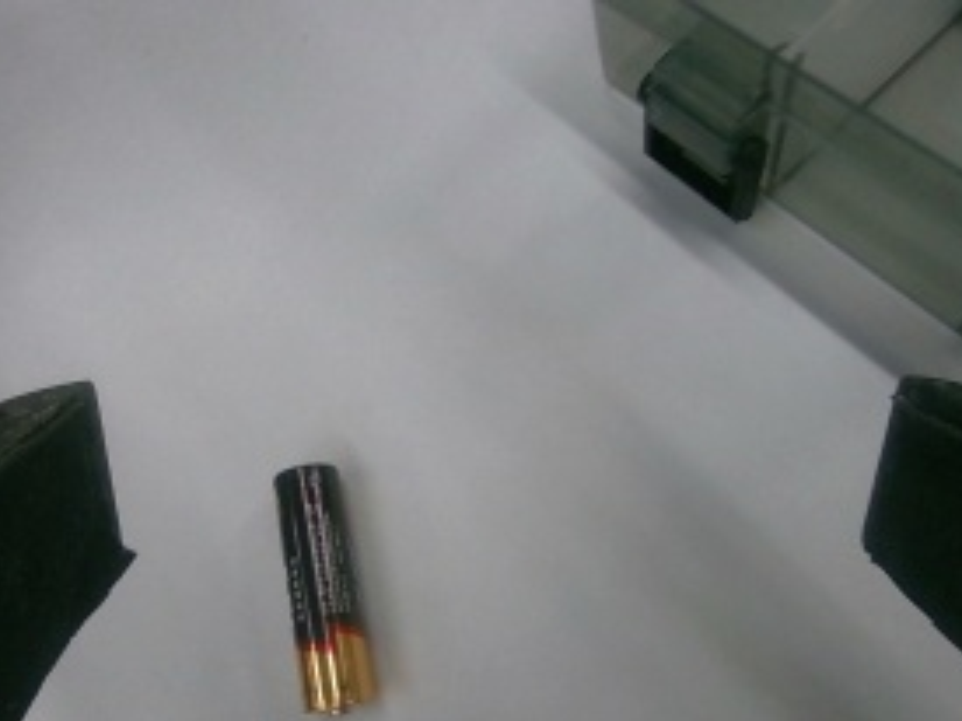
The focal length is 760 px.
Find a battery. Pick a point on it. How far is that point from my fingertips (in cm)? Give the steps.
Where the fingertips would meet: pixel (492, 464), depth ≈ 11.2 cm
Battery: pixel (337, 680), depth ≈ 14.7 cm
Ahead = object depth − fingertip depth = 14.7 − 11.2 = 3.5 cm
Right of the fingertips ≈ -2.7 cm
Down from the fingertips ≈ 4.4 cm
Total distance = √(ahead² + right² + down²) = √(3.5² + (-2.7)² + 4.4²) = 6.2 cm
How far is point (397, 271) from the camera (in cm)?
18.0
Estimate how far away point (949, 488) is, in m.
0.077
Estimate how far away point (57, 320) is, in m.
0.209
